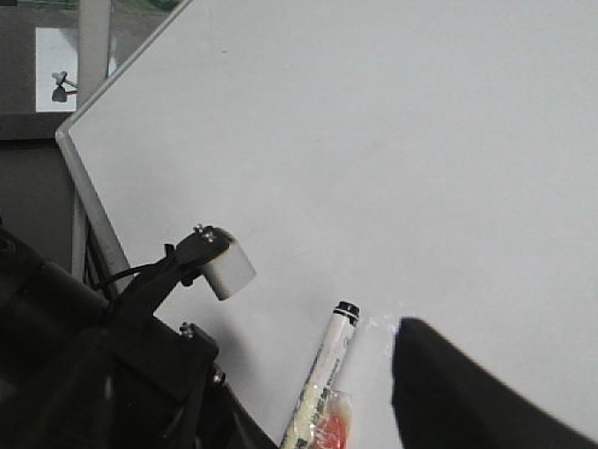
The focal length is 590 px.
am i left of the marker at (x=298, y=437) Yes
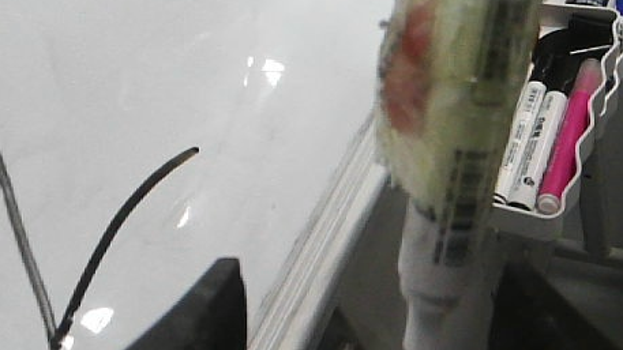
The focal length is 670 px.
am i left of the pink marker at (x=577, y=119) Yes
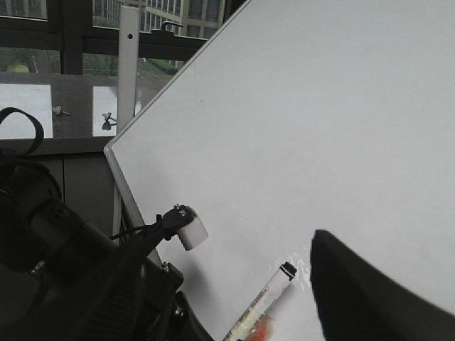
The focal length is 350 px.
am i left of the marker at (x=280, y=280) Yes
